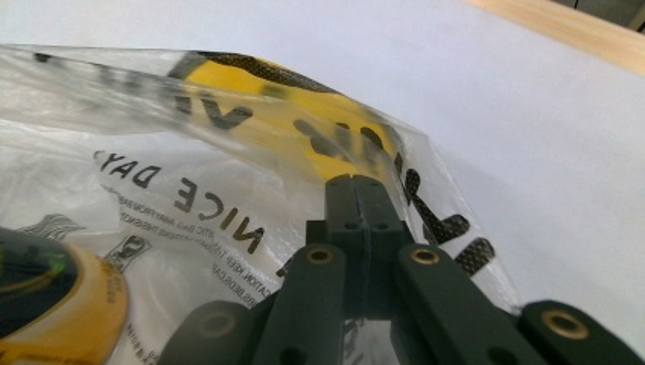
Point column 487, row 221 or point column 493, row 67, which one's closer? Point column 487, row 221
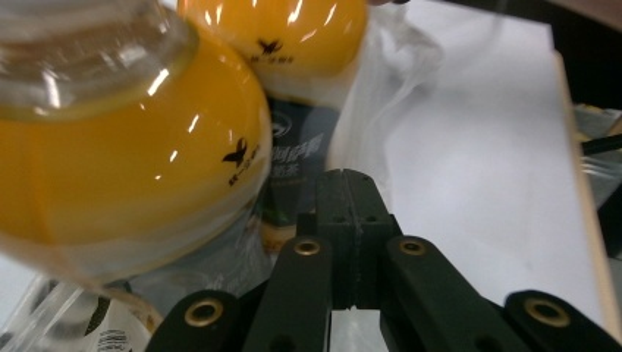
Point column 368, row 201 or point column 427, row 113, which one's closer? Point column 368, row 201
